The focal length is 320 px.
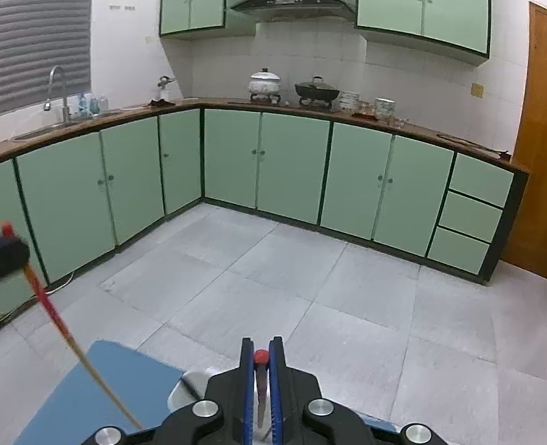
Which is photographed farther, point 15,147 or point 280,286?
point 280,286

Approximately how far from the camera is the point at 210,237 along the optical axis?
1.957m

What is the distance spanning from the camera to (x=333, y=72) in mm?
2158

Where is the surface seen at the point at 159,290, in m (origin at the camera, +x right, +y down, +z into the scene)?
(-0.562, 0.326, 1.456)

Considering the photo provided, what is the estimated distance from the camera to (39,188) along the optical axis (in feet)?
3.831

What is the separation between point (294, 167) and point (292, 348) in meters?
1.191

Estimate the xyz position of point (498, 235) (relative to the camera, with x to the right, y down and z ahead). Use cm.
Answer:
(134.1, 2.8, 153.3)

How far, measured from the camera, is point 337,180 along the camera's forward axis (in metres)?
1.912

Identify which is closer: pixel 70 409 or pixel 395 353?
pixel 70 409

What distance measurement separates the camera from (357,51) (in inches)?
79.34

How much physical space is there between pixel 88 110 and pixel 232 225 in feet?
4.276

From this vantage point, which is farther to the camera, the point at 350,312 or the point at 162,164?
the point at 162,164

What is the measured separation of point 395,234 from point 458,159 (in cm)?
62.1

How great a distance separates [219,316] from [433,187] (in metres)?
1.359

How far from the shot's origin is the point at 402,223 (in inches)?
71.64

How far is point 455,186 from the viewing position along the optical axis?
62.21 inches

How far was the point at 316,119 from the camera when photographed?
1824 millimetres

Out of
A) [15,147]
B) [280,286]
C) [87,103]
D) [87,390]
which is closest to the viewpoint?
[87,390]

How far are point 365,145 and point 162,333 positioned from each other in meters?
1.462

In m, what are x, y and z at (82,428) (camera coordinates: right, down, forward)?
(-0.304, 0.316, 0.352)

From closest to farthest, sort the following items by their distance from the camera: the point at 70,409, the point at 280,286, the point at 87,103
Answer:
the point at 70,409 < the point at 280,286 < the point at 87,103

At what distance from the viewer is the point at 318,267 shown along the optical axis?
68.69 inches

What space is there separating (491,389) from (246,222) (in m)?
1.794
